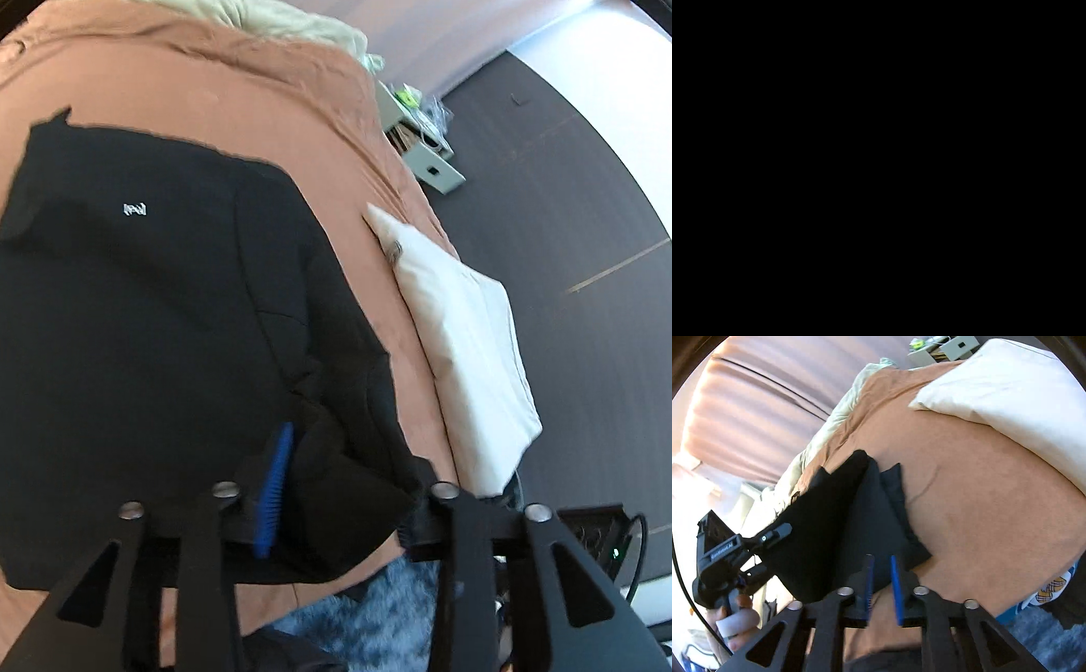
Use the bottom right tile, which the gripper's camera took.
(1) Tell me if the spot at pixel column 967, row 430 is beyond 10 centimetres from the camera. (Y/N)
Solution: Y.
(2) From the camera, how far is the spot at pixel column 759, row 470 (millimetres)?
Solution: I'd say 1533 millimetres.
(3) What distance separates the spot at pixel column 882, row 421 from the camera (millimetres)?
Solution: 523 millimetres from the camera.
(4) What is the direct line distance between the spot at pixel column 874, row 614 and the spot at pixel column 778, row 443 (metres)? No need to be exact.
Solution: Best guess: 1.81 metres.
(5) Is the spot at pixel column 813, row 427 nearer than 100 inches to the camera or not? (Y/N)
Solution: Y.
